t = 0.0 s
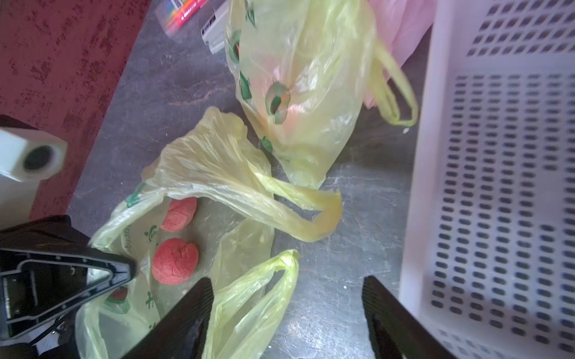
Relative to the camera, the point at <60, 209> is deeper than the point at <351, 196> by 0.243 meters.
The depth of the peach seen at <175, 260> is 0.283 meters.
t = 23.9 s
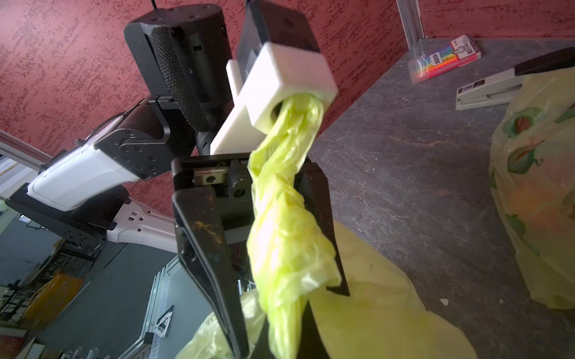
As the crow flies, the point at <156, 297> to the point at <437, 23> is 1.273 meters.
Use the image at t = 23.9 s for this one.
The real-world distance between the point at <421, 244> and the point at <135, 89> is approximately 0.714 meters.
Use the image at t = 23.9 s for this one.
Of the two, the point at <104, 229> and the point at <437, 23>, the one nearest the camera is the point at <104, 229>.
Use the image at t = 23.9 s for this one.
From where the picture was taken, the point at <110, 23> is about 0.446 meters away.
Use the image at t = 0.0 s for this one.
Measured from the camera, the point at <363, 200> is 0.262 meters away.
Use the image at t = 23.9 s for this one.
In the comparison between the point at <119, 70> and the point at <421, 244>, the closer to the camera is the point at <421, 244>.
